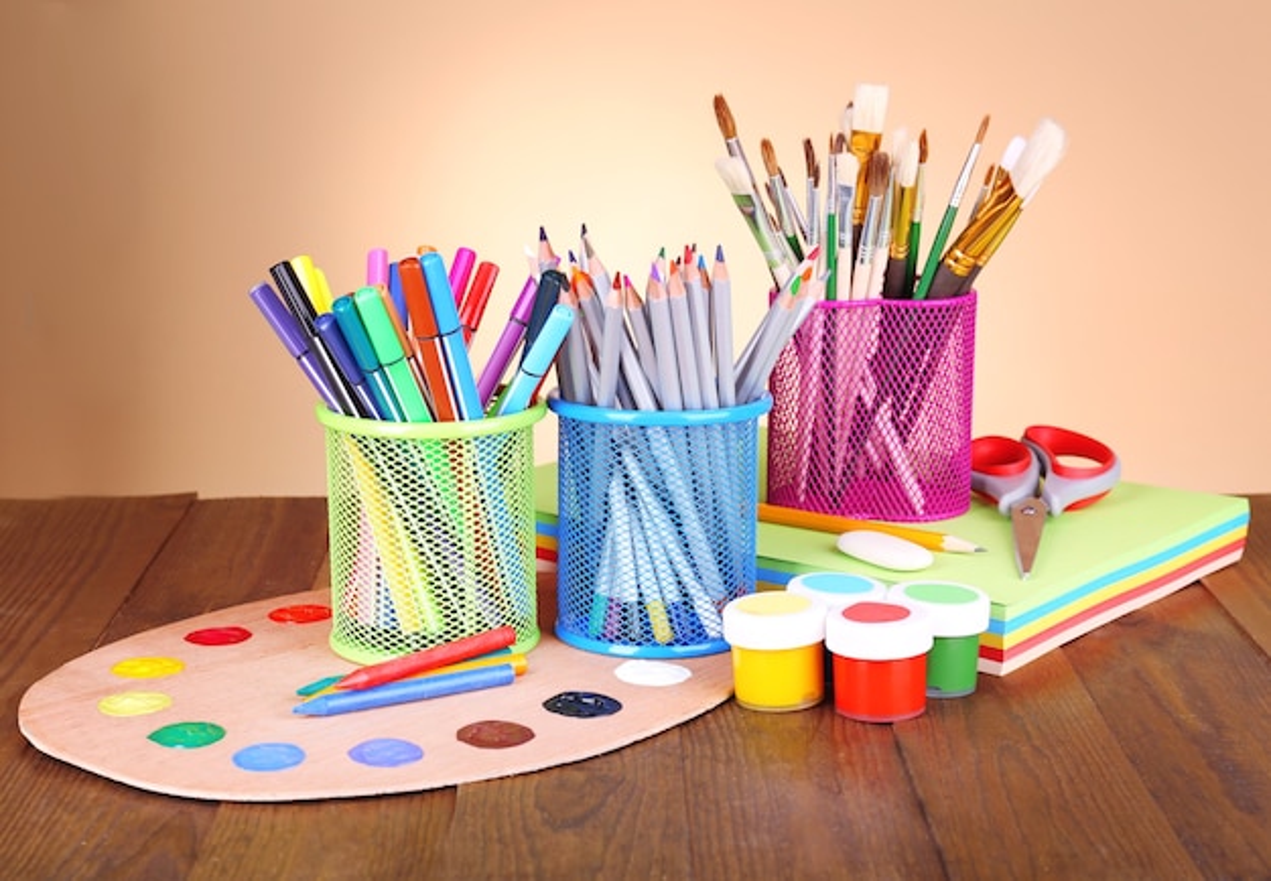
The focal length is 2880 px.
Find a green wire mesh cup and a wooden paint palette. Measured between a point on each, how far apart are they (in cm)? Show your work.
Green wire mesh cup: at (429, 532), depth: about 118.2 cm
Wooden paint palette: at (287, 756), depth: about 108.5 cm
Offset in the image plane: about 9.4 cm
Depth offset = 118.2 - 108.5 = 9.7 cm
Distance = sqrt(offset in the image plane^2 + depth offset^2) = sqrt(9.4^2 + 9.7^2) = 13.5 cm
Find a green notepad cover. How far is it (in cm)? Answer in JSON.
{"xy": [1060, 579], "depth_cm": 122.4}
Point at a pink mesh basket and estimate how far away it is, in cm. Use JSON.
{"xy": [876, 411], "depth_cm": 134.0}
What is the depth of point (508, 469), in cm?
119.8
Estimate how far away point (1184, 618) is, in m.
1.269
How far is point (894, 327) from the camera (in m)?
1.336
